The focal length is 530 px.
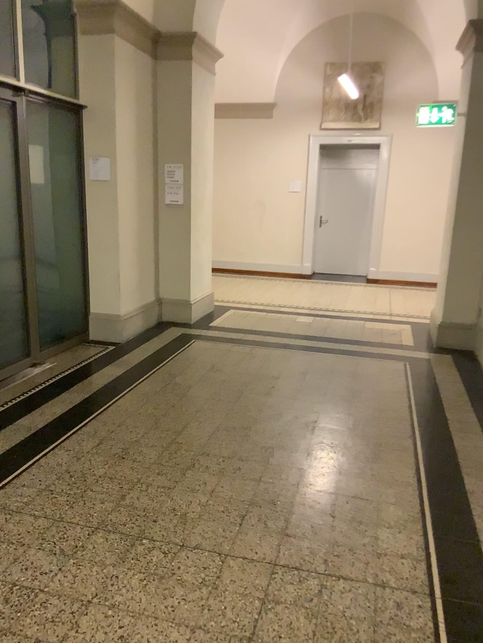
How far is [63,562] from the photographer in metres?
2.13

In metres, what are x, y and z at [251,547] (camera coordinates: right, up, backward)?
(0.05, -0.99, -2.27)

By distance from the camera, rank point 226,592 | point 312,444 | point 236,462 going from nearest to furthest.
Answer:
point 226,592 < point 236,462 < point 312,444

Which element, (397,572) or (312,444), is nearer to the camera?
(397,572)

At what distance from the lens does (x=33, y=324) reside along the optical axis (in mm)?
4465

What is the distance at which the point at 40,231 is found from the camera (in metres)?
4.47

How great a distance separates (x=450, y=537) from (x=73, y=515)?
67.1 inches

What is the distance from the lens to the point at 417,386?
4191 mm

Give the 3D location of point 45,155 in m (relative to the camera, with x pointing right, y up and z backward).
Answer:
(-1.62, 1.32, -4.44)

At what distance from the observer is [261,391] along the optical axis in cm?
402

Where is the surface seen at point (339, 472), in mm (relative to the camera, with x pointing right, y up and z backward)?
(539, -859, -2906)

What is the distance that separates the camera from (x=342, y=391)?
13.3ft

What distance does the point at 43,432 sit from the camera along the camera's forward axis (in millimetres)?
3252

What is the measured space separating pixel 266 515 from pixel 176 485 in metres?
0.51

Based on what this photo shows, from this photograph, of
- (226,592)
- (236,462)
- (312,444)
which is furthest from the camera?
(312,444)

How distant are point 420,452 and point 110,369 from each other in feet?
8.14

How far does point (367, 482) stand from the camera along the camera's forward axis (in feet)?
9.22

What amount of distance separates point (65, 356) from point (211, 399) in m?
1.56

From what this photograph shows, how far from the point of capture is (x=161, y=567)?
213 centimetres

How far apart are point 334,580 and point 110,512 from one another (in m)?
1.05

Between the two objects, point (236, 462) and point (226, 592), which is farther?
point (236, 462)

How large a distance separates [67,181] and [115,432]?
2580 millimetres

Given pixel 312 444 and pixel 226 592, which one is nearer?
pixel 226 592
